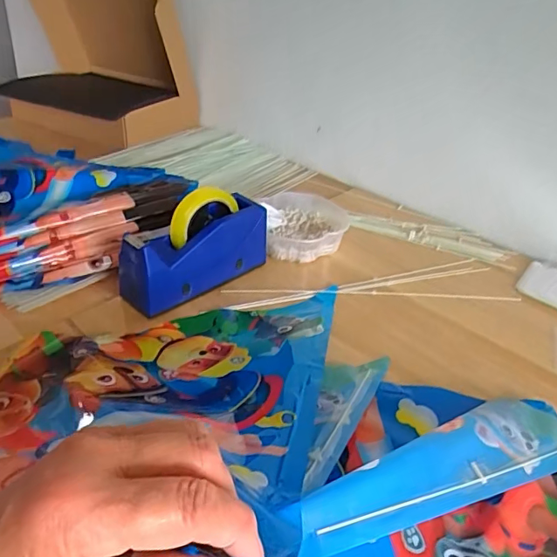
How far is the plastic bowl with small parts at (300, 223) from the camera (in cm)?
80.1
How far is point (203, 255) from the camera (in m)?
0.612
